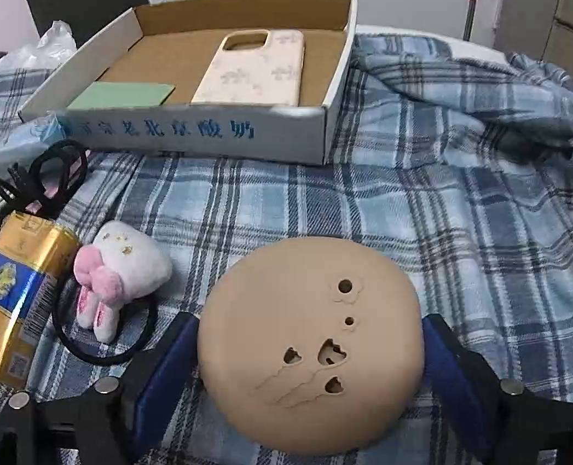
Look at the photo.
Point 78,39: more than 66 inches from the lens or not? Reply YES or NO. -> NO.
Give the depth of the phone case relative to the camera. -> 9 inches.
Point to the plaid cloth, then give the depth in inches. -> 498,202, 6 inches
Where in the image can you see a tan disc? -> 310,348
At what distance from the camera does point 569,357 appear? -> 4 inches.
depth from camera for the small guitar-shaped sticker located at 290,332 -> Not in this picture.
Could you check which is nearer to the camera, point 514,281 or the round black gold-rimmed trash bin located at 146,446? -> Not found.
